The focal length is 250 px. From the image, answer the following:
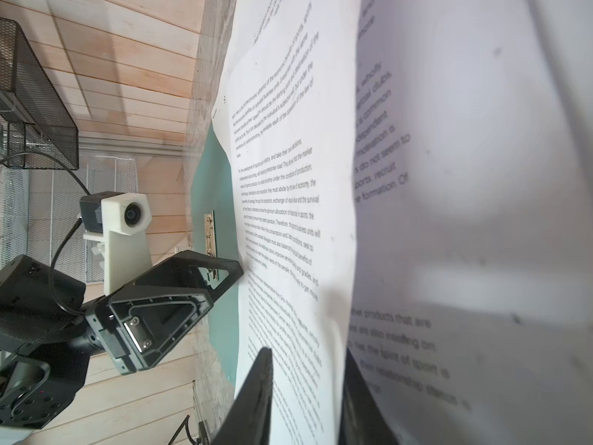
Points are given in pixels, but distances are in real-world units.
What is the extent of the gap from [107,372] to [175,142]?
2.263 feet

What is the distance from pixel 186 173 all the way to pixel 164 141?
19.9 centimetres

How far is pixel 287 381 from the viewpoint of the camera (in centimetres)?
16.2

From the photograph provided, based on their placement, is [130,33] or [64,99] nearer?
[130,33]

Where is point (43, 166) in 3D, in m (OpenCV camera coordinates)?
(-0.621, -0.129, 0.608)

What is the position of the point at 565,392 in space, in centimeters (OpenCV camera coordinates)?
(5.5, 3.2, 5.1)

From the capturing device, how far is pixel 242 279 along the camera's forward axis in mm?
253

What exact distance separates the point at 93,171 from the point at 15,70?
1.401ft

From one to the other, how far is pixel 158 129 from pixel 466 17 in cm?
87.9

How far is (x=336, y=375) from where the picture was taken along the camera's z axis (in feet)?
0.38

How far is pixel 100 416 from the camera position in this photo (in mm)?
709

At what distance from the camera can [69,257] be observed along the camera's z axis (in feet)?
2.33

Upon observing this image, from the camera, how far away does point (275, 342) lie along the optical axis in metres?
0.18

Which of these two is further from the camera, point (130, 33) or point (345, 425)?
point (130, 33)

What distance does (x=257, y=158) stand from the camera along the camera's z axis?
0.607ft

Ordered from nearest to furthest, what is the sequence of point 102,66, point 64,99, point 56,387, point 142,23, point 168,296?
1. point 168,296
2. point 56,387
3. point 142,23
4. point 102,66
5. point 64,99

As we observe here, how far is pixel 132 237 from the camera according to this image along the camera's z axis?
9.00 inches
